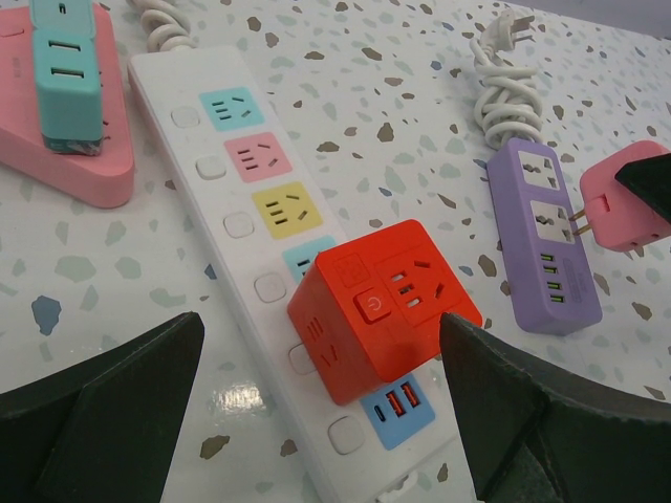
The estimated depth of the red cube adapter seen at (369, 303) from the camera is 0.163 m.
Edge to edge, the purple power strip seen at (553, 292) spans 0.055 m.
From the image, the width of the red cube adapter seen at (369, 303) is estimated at 0.078 m.
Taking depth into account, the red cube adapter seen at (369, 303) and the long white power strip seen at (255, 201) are 0.112 m apart.
